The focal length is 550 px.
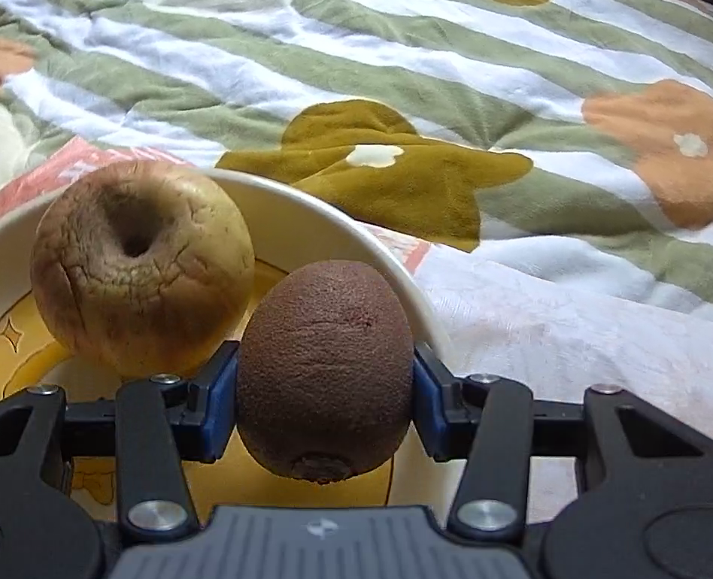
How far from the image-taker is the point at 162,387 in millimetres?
100

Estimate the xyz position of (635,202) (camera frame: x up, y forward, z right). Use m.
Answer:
(0.081, 0.519, 0.287)

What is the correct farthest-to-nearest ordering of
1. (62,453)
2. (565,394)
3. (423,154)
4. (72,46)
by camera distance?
(72,46) > (423,154) > (565,394) > (62,453)

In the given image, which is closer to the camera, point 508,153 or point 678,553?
point 678,553

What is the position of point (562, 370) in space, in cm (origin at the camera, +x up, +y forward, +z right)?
(-3.3, 20.8, 8.0)

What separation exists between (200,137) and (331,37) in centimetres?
24.3

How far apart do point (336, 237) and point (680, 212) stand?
495mm

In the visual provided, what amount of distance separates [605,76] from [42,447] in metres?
0.772

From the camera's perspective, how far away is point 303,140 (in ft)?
1.849

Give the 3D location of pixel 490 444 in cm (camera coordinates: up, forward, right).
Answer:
(-2.4, 8.1, 2.0)

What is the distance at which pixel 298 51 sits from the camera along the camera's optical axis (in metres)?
0.652

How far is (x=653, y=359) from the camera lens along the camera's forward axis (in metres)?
0.216

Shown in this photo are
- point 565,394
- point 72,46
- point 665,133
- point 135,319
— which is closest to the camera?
point 135,319

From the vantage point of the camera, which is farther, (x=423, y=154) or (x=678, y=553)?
(x=423, y=154)

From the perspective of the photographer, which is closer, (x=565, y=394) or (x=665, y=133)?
(x=565, y=394)

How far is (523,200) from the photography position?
50.4cm

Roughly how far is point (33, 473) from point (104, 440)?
0.090ft

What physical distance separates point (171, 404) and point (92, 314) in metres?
0.061

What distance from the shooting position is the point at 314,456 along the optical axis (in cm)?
12.1

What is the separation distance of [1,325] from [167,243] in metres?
0.097

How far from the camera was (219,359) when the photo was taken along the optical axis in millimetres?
126

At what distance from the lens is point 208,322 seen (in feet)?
0.527

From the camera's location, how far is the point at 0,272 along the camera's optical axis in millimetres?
189
